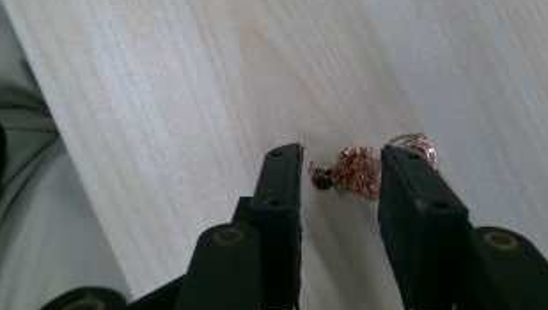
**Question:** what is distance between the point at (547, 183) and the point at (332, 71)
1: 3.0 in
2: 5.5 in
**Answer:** 1

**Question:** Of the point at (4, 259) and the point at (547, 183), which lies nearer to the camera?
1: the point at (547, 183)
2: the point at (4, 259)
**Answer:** 1

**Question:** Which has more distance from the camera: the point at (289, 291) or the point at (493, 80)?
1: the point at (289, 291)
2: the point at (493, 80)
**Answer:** 2

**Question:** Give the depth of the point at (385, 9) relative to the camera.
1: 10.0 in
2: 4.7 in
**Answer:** 2

